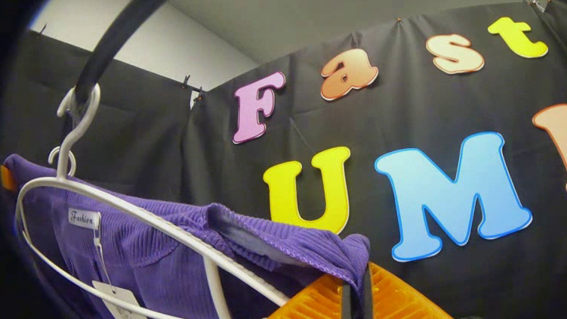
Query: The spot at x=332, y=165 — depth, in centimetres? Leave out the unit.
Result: 65.0
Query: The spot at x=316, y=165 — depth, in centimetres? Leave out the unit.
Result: 68.4
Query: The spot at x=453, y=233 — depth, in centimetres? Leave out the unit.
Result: 38.2
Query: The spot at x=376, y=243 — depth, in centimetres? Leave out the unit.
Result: 47.8
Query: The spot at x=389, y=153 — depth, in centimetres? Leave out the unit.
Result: 55.1
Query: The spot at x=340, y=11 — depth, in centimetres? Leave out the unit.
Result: 179.3
